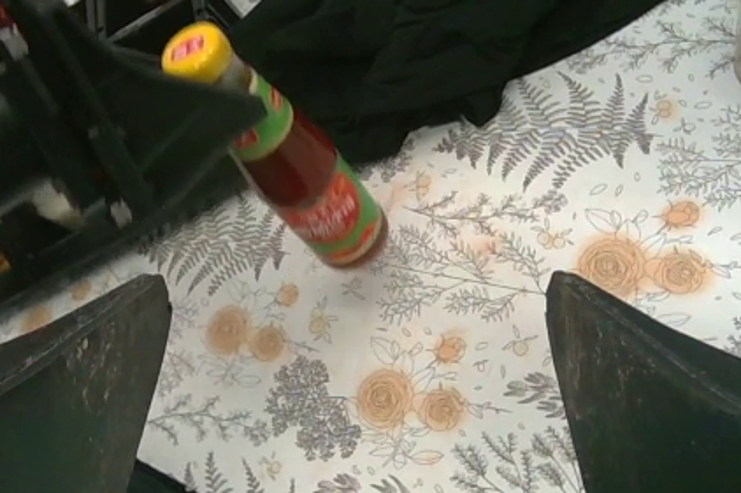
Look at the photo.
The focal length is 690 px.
If the picture loses rows of pixels from its top, does the yellow cap at pixel [199, 53] outlast the bottle at pixel [288, 160]?
no
Which side of the yellow cap at pixel [199, 53] would you tap to send it toward the middle of the picture, right or left?
left
Scanning the photo from top to bottom, which of the bottle at pixel [288, 160] or the yellow cap at pixel [199, 53] would you reach first?
the yellow cap
